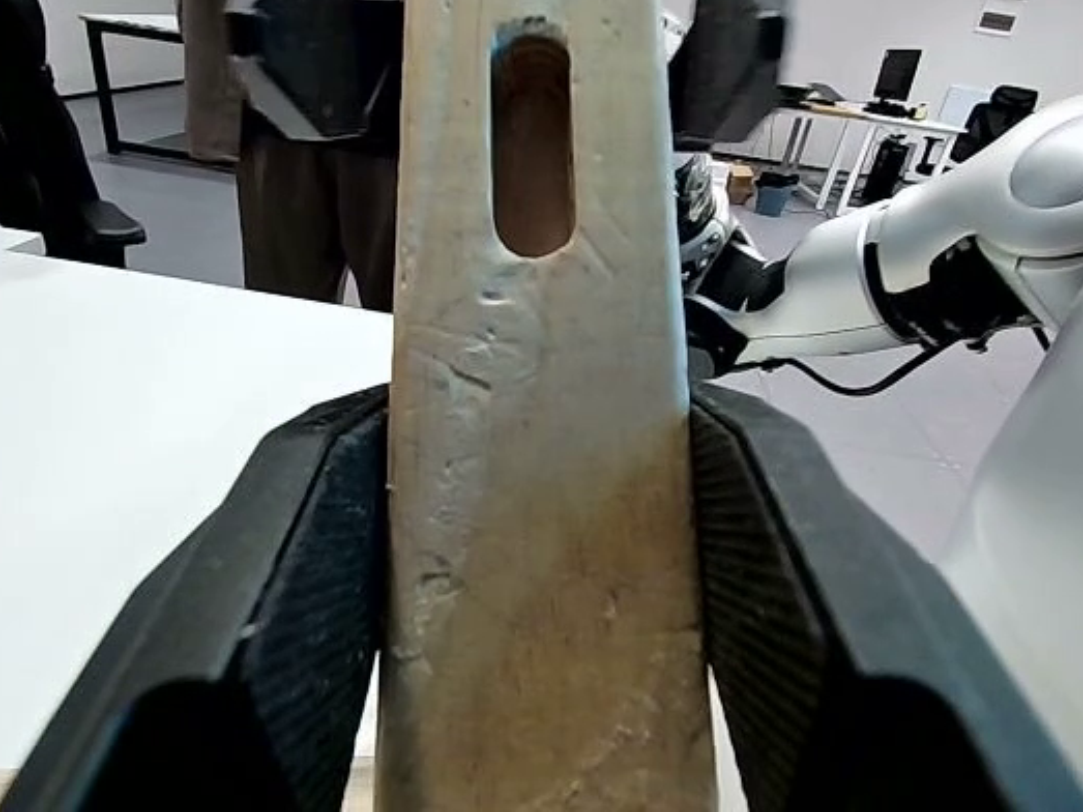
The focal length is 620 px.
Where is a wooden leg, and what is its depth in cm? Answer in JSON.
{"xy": [547, 678], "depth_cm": 7.5}
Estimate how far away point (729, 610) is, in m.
0.070
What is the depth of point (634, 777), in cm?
7.3
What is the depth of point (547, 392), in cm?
8.1
